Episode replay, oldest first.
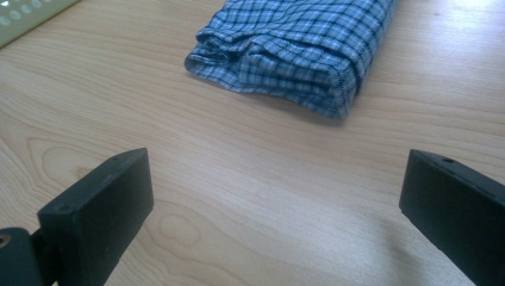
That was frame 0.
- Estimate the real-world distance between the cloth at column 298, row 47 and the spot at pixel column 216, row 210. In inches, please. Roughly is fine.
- 4 inches
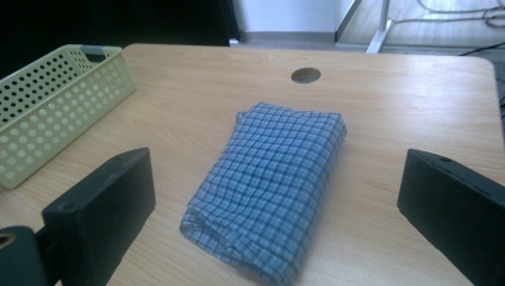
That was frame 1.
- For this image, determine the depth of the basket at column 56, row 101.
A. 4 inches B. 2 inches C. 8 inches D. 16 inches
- D. 16 inches
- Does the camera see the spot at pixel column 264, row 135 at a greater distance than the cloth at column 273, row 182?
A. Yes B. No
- A. Yes
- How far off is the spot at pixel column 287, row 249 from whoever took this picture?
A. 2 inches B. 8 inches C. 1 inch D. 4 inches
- B. 8 inches
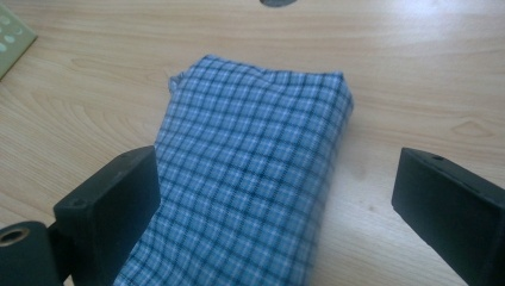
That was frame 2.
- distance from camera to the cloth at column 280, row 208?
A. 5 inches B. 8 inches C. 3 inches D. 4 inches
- A. 5 inches
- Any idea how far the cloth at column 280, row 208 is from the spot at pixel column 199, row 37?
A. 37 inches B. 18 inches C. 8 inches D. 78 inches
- C. 8 inches
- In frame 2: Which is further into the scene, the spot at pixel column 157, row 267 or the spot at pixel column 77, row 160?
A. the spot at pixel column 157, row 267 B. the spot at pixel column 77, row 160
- B. the spot at pixel column 77, row 160
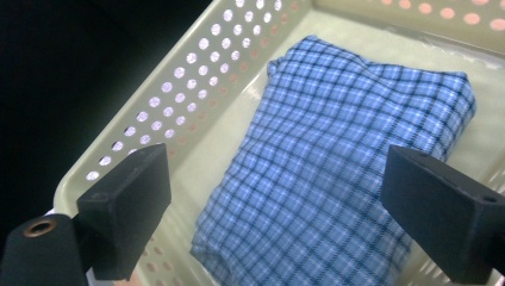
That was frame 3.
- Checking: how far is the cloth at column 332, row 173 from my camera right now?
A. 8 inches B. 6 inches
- B. 6 inches
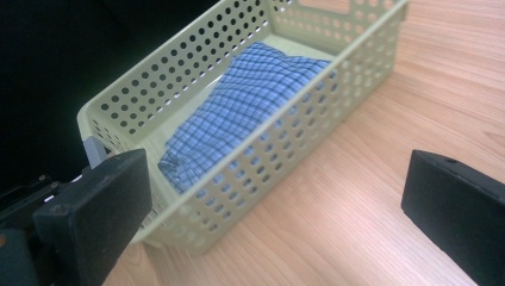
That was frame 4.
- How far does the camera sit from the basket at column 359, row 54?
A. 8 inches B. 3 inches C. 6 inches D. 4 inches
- A. 8 inches
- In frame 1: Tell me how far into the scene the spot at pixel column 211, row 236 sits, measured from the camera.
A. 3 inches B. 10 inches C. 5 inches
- B. 10 inches
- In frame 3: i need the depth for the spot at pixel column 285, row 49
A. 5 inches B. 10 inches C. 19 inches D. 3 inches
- B. 10 inches
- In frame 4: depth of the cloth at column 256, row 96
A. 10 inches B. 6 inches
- A. 10 inches
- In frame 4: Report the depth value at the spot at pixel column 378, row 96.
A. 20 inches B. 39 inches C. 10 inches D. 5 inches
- C. 10 inches
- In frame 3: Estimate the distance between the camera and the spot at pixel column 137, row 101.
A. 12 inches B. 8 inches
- B. 8 inches
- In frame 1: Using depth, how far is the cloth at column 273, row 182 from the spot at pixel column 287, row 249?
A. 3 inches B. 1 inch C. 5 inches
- A. 3 inches
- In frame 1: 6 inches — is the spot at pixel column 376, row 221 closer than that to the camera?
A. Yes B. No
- B. No
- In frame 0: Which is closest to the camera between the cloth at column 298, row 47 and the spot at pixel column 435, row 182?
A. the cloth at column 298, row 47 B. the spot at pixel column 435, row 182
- B. the spot at pixel column 435, row 182
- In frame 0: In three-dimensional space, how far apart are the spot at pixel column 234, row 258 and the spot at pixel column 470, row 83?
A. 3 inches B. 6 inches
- B. 6 inches
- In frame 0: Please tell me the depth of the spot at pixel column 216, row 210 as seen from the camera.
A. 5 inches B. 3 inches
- A. 5 inches
